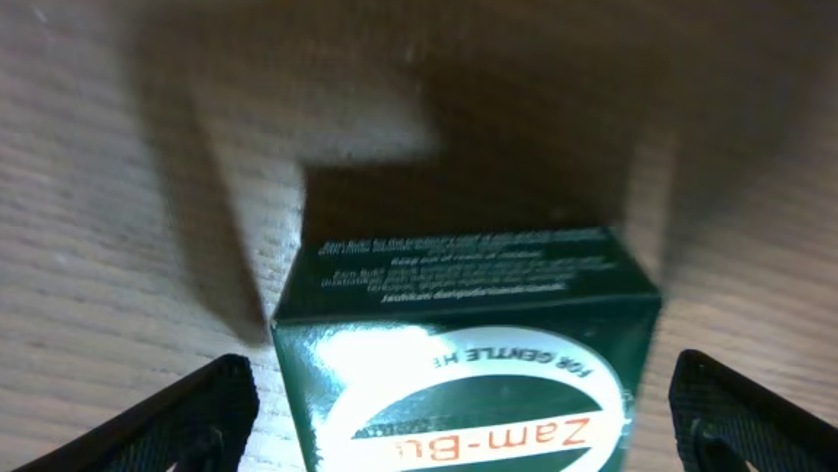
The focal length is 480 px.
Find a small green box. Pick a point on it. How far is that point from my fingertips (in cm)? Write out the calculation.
Where the fingertips would meet: pixel (445, 378), depth ≈ 9.5 cm
Small green box: pixel (463, 341), depth ≈ 7.5 cm
Ahead = object depth - fingertip depth = 7.5 - 9.5 = -2.0 cm
Right of the fingertips ≈ 0.3 cm
Down from the fingertips ≈ -1.3 cm
Total distance = √(ahead² + right² + down²) = √((-2.0)² + 0.3² + (-1.3)²) = 2.4 cm
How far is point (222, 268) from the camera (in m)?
0.095
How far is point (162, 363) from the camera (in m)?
0.104
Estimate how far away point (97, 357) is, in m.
0.101
